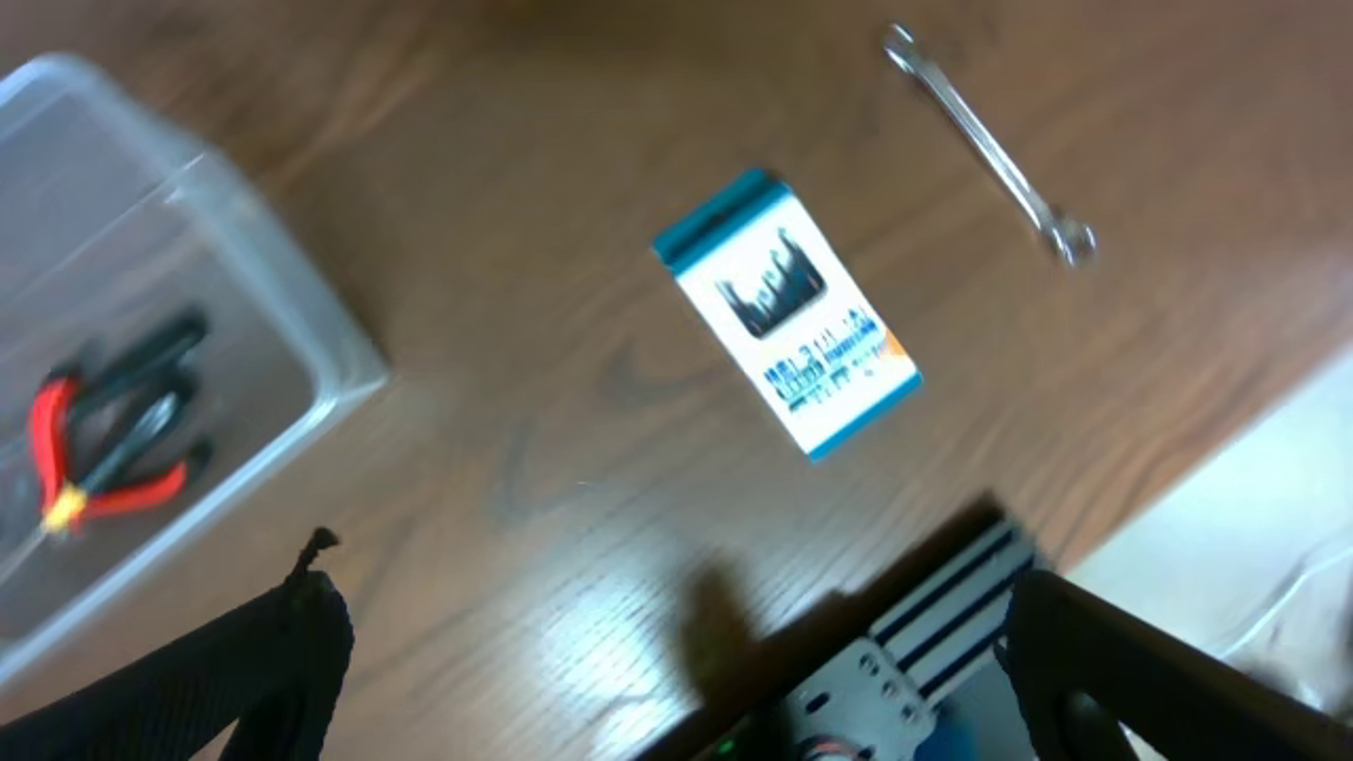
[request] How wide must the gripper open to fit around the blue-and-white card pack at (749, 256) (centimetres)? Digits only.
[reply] 7.4
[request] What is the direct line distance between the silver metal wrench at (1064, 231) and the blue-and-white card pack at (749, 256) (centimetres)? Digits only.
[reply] 18.2
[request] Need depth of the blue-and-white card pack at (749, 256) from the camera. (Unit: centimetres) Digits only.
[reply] 36.2
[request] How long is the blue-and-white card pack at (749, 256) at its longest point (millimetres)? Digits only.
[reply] 146
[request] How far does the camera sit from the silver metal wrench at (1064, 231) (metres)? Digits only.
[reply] 0.383
